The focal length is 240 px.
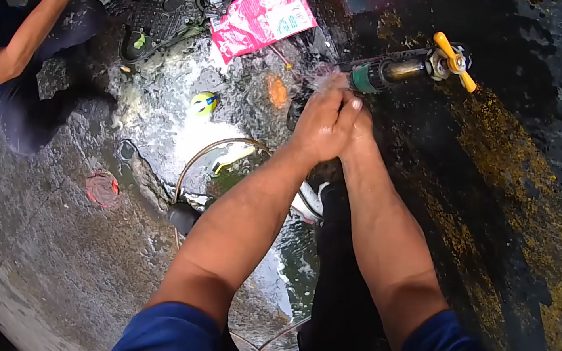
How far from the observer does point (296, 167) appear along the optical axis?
12.78 inches

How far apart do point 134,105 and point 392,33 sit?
816 mm

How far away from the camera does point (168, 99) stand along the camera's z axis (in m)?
0.741

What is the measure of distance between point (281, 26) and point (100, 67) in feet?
2.209

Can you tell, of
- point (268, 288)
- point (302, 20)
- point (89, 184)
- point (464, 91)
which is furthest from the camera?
point (268, 288)

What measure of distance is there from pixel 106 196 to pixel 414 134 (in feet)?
3.648

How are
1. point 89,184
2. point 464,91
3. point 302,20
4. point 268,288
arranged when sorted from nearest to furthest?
point 464,91
point 302,20
point 89,184
point 268,288

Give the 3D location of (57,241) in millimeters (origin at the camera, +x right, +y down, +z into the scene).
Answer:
(-1220, 375, 875)

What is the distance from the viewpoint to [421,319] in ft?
0.691

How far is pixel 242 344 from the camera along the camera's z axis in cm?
130.4

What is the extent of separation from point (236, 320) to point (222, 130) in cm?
104.3

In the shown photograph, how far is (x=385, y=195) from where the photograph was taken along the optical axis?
12.91 inches

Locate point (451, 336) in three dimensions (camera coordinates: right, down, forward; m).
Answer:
(0.185, 0.176, 0.171)

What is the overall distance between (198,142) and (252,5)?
0.494 meters

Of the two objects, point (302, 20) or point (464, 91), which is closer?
point (464, 91)

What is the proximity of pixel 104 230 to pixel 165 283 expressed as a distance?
974 mm

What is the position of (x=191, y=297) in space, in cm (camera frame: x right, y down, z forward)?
(-8.8, 12.2, 20.9)

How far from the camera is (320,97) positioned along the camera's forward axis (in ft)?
1.137

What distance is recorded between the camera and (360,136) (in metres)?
0.366

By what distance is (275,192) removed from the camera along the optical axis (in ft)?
1.025

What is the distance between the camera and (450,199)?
1.477ft

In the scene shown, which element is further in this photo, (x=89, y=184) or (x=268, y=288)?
(x=268, y=288)

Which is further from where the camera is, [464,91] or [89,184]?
[89,184]
